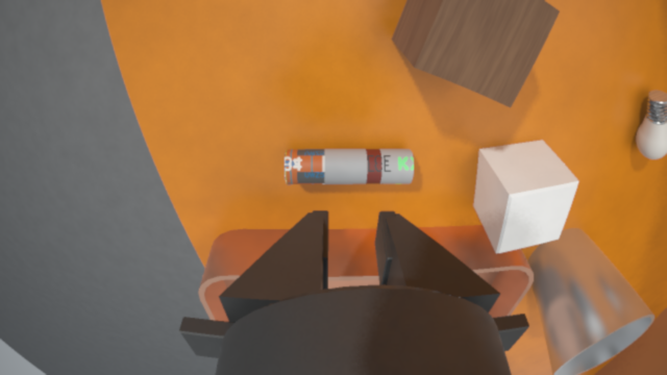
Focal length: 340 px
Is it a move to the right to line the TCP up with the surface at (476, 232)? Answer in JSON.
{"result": true}
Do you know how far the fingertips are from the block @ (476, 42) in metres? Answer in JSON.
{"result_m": 0.087}
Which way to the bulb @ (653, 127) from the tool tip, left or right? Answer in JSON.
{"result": "right"}
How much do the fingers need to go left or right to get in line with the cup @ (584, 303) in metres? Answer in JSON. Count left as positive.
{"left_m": -0.160}
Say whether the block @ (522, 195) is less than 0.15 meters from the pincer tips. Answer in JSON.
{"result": true}
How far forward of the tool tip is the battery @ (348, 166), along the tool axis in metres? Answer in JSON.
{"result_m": 0.037}
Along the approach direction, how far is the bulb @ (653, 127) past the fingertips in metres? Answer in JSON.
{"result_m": 0.039}
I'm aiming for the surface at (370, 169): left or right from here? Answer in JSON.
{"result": "right"}
